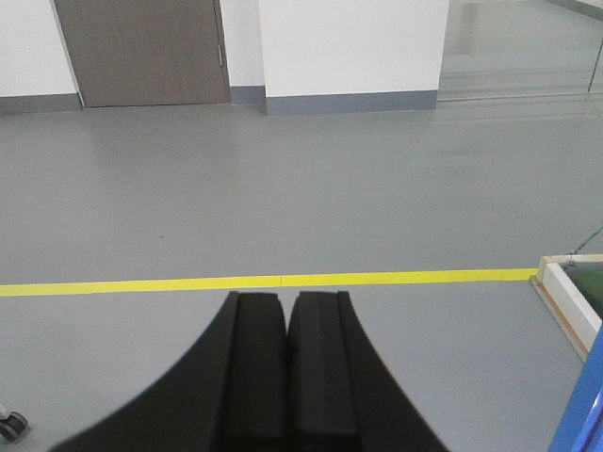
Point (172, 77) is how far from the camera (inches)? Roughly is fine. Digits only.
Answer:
109
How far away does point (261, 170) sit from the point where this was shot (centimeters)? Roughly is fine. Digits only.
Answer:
207
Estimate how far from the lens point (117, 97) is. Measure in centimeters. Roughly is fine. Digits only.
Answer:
282
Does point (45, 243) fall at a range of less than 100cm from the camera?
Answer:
Nope
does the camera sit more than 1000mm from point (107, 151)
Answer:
Yep
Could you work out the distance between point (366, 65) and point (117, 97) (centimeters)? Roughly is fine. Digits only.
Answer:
149
